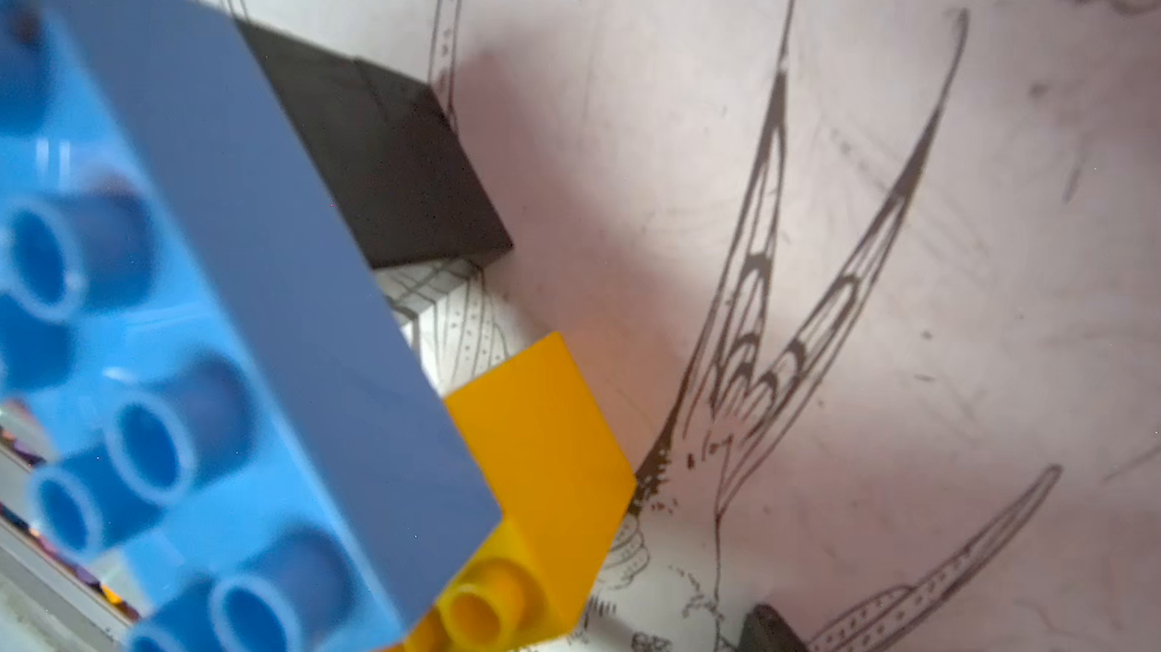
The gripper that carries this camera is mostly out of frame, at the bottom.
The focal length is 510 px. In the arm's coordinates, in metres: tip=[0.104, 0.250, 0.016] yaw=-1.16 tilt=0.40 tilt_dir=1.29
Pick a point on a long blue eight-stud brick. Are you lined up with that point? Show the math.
Long blue eight-stud brick: pixel (104, 178)
Going straight down, the gripper lands at: (612, 598)
Error right in the image ≈ -0.027 m
Error up in the image ≈ 0.073 m
Image right, in the arm's axes = (cos(yaw), sin(yaw)) = (cos(-1.16), sin(-1.16)) = (0.399, -0.917)
Image up, in the arm's axes = (-sin(yaw), cos(yaw)) = (0.917, 0.399)
Move = error right * image right + error up * image up = -0.027 * (0.399, -0.917) + 0.073 * (0.917, 0.399) = (0.056, 0.054) m
Target = tip + move = (0.104, 0.250) + (0.056, 0.054) = (0.160, 0.304) m
Distance to move = sqrt(0.056^2 + 0.054^2) = 0.078 m
Lined up (within 0.02 m)? 0.078 >= 0.02, so no
